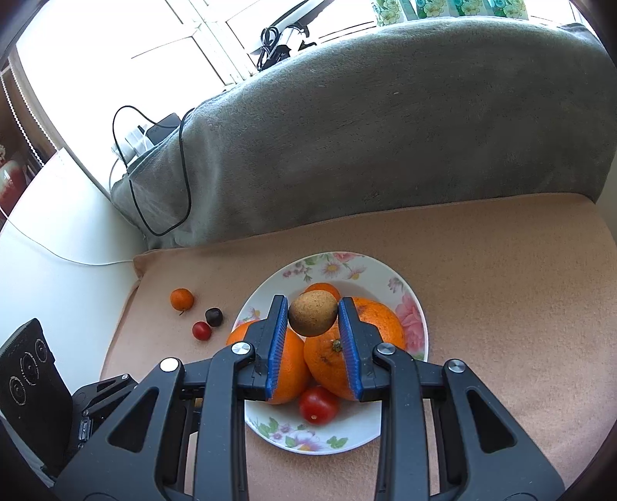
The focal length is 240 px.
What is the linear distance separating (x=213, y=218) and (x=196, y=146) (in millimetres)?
100

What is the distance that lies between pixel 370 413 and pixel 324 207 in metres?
0.207

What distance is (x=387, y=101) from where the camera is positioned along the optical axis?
150 mm

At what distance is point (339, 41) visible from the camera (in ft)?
0.436

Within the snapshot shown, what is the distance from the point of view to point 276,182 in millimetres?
235

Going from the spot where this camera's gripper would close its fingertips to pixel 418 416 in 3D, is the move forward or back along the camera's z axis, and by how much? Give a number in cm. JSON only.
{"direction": "back", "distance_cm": 8.3}

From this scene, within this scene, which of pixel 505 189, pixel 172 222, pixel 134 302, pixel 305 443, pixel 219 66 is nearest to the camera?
pixel 305 443

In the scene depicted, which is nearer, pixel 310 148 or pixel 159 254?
pixel 310 148

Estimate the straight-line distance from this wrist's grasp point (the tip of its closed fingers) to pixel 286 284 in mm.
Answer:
113

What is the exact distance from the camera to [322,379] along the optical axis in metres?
0.138

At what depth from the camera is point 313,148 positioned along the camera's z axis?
19.8 centimetres

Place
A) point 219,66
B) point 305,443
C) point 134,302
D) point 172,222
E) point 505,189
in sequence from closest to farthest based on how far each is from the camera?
1. point 305,443
2. point 505,189
3. point 172,222
4. point 134,302
5. point 219,66

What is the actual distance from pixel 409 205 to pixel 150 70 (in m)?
0.874

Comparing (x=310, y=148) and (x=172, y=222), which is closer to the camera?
(x=310, y=148)

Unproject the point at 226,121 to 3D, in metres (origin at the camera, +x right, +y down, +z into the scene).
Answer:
(-0.078, -0.113, 0.193)

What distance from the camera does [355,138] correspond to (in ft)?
0.602

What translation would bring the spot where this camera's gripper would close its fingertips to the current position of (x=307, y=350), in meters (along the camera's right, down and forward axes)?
(-0.003, 0.037, 0.023)

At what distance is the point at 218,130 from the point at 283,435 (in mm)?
273

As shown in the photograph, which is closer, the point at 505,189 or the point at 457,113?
the point at 457,113

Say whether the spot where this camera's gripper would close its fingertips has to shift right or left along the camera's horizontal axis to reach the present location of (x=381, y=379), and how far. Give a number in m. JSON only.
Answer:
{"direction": "right", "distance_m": 0.023}

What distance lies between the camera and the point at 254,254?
0.325m

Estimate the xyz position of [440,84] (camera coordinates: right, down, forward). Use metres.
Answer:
(0.095, -0.116, 0.125)

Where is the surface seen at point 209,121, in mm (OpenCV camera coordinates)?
(-101, -122, 200)

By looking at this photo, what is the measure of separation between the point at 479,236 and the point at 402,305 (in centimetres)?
10.6

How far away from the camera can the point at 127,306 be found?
1.408 feet

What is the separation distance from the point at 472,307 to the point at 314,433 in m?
0.159

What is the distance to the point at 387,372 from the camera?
70 mm
